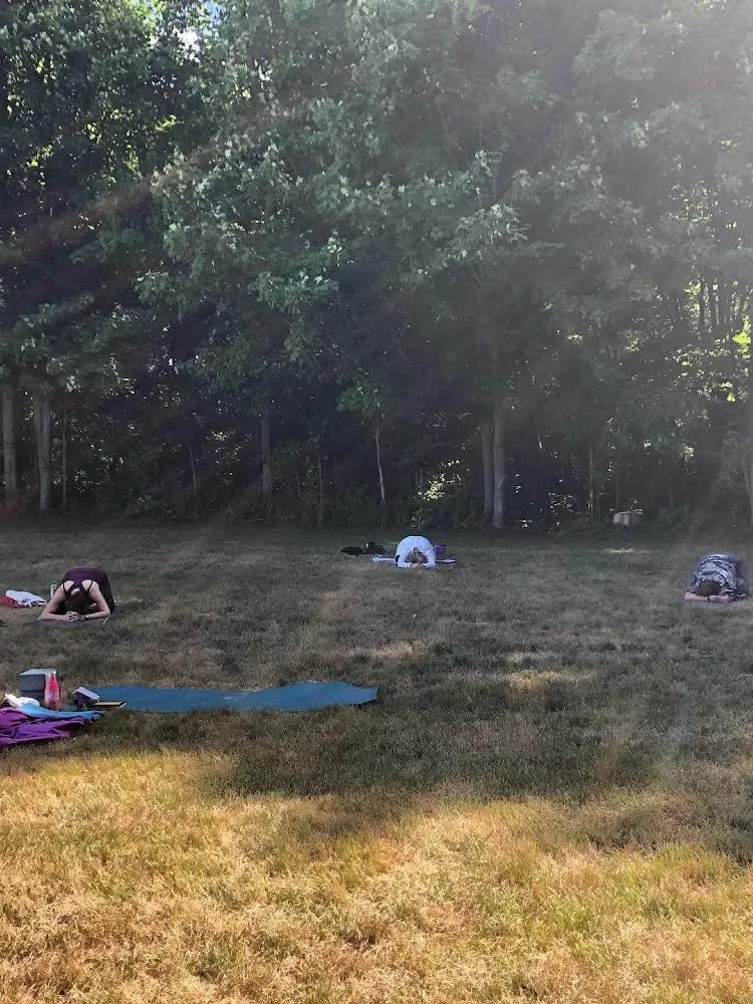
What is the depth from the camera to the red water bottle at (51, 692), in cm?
560.2
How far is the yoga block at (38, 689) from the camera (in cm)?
563.3
